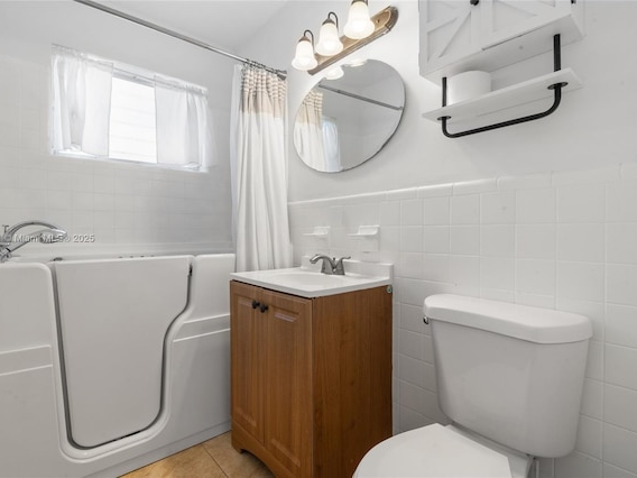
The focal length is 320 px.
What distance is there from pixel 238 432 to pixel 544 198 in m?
1.58

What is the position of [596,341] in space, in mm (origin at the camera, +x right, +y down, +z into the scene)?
(798, 296, 946)

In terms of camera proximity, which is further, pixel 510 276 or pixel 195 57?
pixel 195 57

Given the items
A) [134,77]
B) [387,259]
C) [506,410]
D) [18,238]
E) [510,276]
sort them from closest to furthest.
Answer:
[506,410]
[510,276]
[387,259]
[18,238]
[134,77]

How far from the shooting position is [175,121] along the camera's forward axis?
2367 millimetres

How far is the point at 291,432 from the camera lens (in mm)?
1186

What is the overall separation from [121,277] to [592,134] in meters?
1.81

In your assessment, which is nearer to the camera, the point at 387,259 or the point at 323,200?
the point at 387,259

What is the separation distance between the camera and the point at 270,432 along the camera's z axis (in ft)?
4.22

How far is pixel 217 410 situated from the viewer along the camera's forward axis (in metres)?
1.65

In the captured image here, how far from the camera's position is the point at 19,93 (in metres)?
1.84

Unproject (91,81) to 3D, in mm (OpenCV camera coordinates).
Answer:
(-1466, -1015, 2016)

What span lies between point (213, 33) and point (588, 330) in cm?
284

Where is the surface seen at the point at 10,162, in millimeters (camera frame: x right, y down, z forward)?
(-1797, -448, 1811)

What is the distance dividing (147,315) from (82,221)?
1013 mm

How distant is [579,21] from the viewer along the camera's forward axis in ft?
3.07

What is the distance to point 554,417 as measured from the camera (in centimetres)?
87

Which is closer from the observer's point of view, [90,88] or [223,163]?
[90,88]

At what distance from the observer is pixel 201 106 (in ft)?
8.16

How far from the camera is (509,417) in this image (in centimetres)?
91

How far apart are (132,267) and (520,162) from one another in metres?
1.62

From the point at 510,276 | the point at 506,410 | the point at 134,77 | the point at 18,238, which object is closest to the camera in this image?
the point at 506,410

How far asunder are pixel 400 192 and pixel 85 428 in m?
1.68
